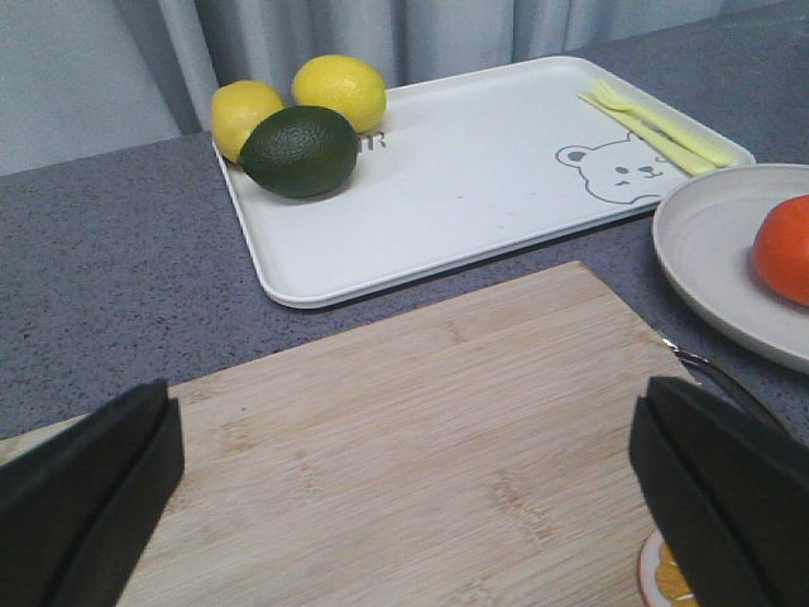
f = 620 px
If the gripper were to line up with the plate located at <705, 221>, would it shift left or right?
Right.

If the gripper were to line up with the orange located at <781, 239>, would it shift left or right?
Right.

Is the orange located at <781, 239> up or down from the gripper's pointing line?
Down.

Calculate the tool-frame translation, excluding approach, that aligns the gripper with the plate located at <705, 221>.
Right: 209 mm, then down: 42 mm.

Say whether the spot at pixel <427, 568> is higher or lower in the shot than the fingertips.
Lower.

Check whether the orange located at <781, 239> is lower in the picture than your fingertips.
No.

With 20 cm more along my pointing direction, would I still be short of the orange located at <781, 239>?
Yes.

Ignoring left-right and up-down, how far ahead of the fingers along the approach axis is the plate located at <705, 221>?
312 mm.

